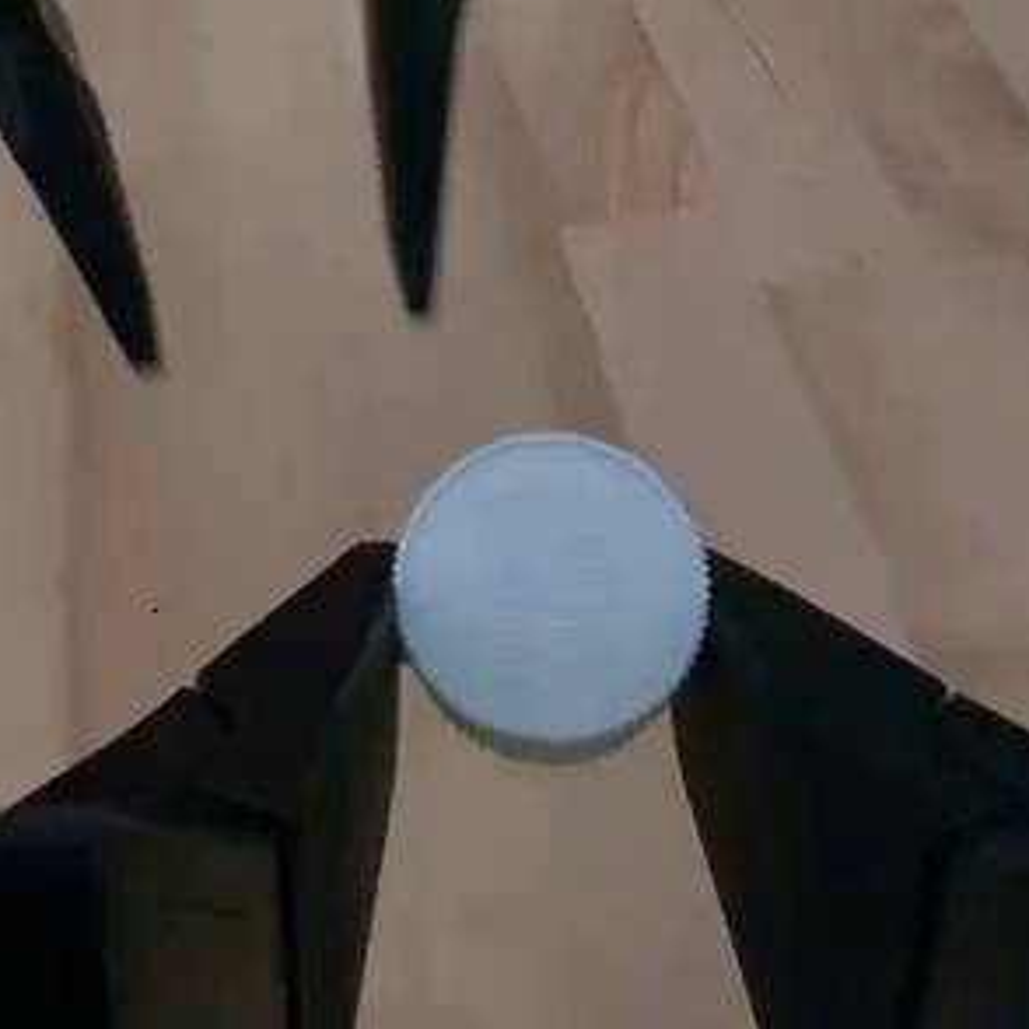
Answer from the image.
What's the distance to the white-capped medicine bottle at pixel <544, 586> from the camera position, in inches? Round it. 4 in
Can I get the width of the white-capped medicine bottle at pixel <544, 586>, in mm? 27 mm
